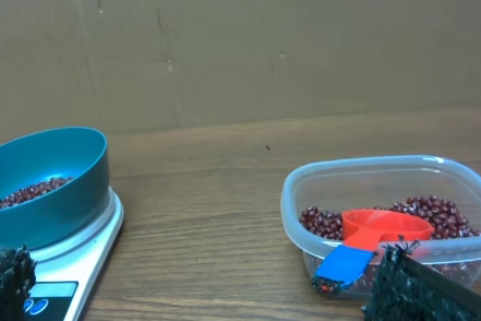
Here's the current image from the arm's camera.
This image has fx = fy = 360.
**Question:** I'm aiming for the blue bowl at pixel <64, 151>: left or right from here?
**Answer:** Left

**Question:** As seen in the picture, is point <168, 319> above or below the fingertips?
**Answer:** Below

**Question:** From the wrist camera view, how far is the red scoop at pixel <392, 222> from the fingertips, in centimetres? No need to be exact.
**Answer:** 24 centimetres

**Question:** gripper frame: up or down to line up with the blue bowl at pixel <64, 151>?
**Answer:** Down

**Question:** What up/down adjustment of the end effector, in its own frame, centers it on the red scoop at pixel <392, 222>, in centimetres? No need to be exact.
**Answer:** Down 11 centimetres

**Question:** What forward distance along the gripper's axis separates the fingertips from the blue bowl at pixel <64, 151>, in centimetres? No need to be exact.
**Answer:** 32 centimetres

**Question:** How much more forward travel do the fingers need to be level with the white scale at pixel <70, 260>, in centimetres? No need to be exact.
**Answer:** 19 centimetres

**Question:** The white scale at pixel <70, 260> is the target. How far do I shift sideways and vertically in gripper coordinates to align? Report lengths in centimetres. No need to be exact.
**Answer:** Left 13 centimetres and down 18 centimetres

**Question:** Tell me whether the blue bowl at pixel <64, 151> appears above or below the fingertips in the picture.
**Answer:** Above

